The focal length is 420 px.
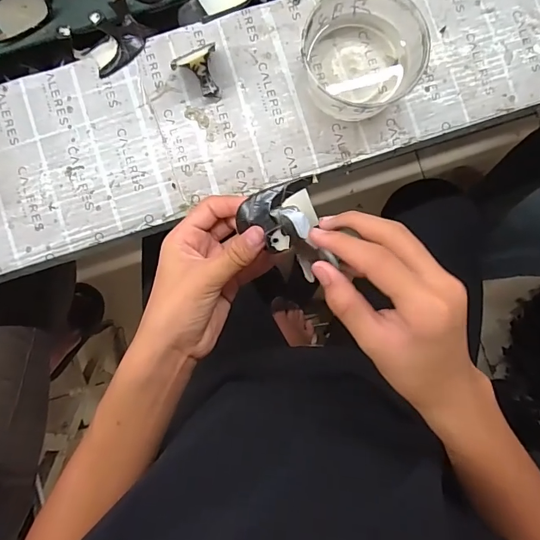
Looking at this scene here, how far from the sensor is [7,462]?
591mm

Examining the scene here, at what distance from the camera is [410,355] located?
0.262 metres

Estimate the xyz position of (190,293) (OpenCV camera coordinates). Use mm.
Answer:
(-57, 16, 304)

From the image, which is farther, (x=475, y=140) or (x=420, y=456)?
(x=475, y=140)

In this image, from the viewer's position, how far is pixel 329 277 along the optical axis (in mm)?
264

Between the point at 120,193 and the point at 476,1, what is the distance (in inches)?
17.34

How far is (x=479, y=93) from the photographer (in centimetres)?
44.0

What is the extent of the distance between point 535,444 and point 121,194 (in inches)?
47.33

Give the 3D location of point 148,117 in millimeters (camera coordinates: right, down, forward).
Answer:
(-130, -164, 432)

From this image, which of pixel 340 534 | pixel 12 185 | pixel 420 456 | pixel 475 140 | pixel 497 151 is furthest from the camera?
pixel 475 140

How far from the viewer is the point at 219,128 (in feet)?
1.423

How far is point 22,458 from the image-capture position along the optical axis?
615 mm

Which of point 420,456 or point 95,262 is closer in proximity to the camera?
point 420,456

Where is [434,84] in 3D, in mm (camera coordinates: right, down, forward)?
(177, -202, 438)

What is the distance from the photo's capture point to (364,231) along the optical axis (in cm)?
26.9

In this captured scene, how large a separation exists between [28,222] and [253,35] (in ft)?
1.021

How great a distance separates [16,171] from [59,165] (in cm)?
4.5

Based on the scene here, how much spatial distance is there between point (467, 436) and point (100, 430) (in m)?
0.260

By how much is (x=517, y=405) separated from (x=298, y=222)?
1.152m

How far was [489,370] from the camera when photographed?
1.312m

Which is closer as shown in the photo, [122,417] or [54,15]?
[122,417]

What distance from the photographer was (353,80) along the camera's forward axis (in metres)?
0.424

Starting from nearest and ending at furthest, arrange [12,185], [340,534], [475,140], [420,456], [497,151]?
[340,534] → [420,456] → [12,185] → [497,151] → [475,140]
